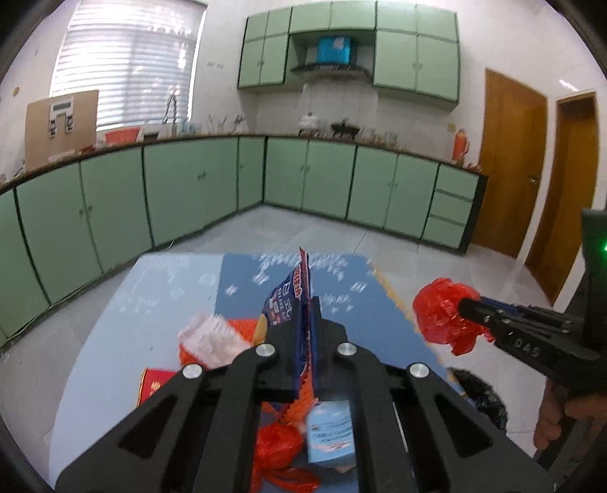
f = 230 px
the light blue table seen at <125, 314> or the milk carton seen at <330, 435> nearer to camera The milk carton.
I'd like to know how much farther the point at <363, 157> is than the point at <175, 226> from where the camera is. 0.4 metres.
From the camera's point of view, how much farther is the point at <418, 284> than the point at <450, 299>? 1.2 metres.
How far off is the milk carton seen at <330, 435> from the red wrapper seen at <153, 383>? 0.2 metres.
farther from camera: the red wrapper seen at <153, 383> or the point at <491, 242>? The point at <491, 242>.
